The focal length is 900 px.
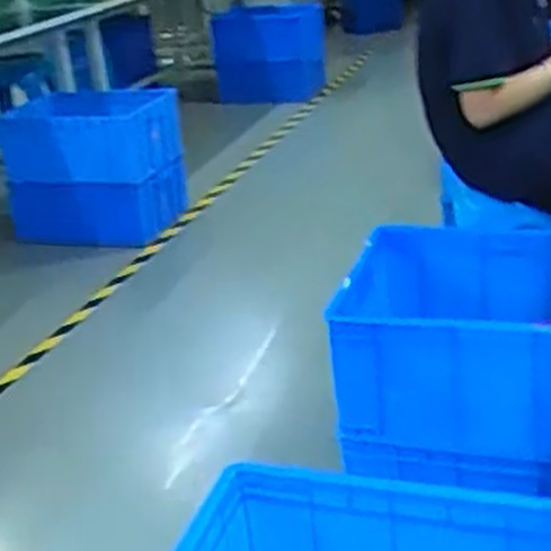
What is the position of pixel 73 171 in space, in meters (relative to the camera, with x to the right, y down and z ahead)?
(-0.638, -0.328, 2.815)

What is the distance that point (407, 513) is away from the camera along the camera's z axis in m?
1.01

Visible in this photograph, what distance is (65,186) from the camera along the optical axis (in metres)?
2.81

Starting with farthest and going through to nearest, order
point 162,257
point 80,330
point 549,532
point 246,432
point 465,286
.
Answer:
point 162,257, point 80,330, point 246,432, point 465,286, point 549,532

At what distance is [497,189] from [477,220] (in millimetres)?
165

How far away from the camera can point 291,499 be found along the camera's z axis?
3.460 ft

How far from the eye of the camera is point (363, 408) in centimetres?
146.4

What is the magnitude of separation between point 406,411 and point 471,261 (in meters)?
0.35

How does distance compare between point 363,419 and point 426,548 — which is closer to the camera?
point 426,548

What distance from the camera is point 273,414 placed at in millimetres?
2167

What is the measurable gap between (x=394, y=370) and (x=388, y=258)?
1.052ft

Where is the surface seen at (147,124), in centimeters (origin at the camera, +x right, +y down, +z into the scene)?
(-41.4, -48.7, 286.9)

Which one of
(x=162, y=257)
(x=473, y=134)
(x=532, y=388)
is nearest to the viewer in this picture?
(x=532, y=388)

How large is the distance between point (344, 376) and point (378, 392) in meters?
0.06

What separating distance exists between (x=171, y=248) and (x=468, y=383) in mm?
1690

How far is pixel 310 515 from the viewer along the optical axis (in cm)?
105.1

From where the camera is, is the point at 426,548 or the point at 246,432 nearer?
the point at 426,548

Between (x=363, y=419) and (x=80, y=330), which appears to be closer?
(x=363, y=419)

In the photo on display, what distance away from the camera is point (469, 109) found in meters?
1.78

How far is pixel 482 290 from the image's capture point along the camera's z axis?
166.3 centimetres

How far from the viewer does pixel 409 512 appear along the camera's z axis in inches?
39.88

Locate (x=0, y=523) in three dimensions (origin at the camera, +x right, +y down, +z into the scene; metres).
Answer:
(-0.631, 0.568, 2.071)

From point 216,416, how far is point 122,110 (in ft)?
3.89
